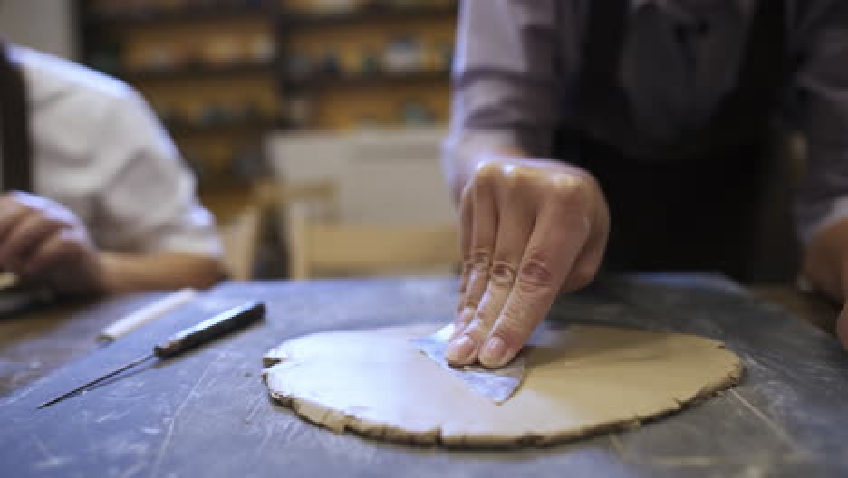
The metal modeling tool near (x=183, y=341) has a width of 1.1 cm.
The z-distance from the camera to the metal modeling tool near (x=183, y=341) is 40.0 cm.
